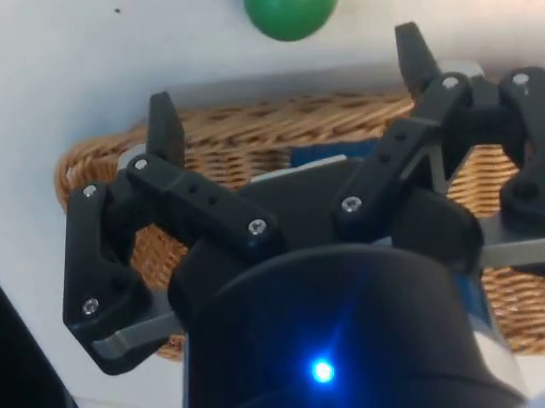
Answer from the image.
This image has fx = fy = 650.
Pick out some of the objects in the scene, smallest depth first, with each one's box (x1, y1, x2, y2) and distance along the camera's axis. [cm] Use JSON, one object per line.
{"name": "brown wicker basket", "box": [54, 95, 545, 359], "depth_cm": 31.8}
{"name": "blue object", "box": [290, 138, 379, 167], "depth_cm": 35.7}

